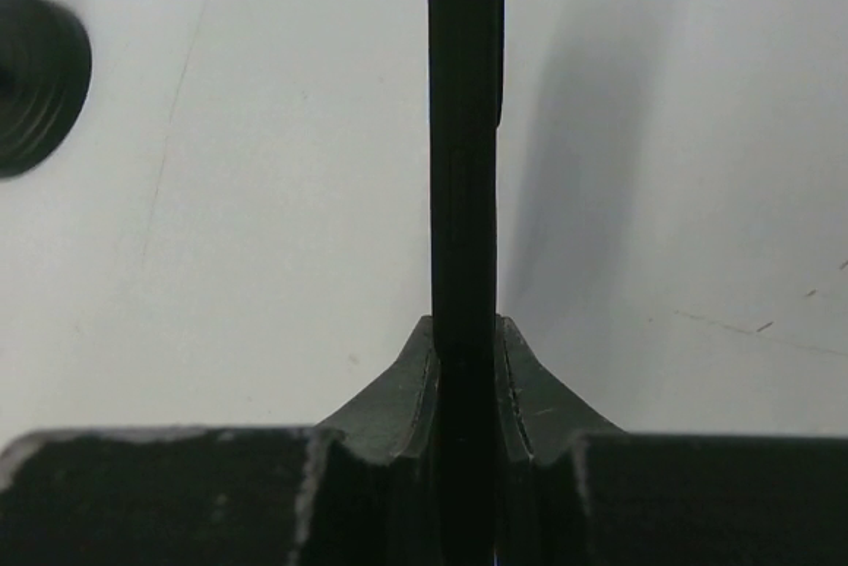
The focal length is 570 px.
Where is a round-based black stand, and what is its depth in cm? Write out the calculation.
Position in the image: (44, 40)
Edge pixels: (46, 0), (46, 157)
Apparent size = 157 - 0 = 157 px
Physical size ≈ 9.0 cm
Depth = focal length * physical size / apparent size = 570 * 9.0 / 157 = 32.7 cm
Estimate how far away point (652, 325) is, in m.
0.21
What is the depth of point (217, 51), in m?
0.30
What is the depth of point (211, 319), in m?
0.27
